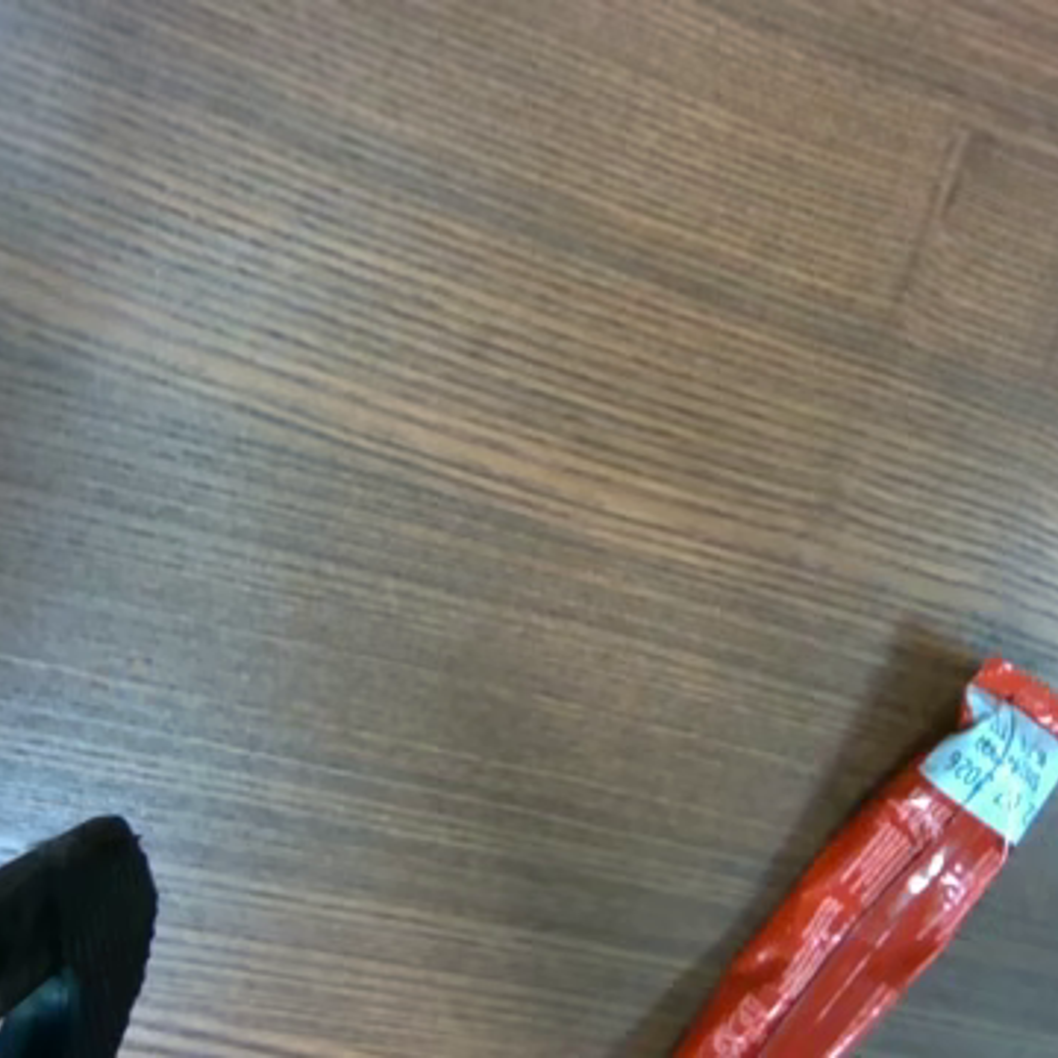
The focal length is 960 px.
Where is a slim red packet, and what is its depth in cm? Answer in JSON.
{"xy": [865, 924], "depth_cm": 19.8}
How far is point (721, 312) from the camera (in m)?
0.188
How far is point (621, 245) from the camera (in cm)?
18.4
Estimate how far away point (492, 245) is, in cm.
18.0
